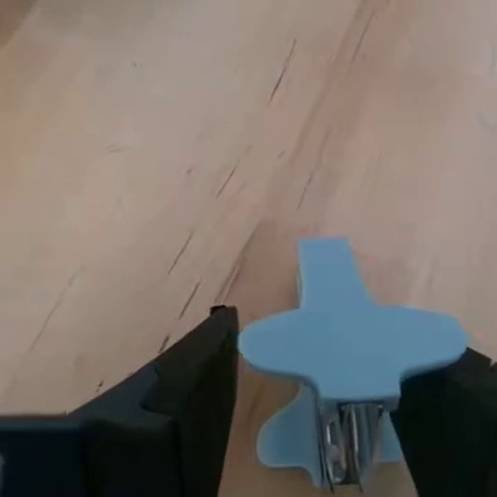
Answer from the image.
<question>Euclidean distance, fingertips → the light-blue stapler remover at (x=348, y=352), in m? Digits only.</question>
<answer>0.037</answer>
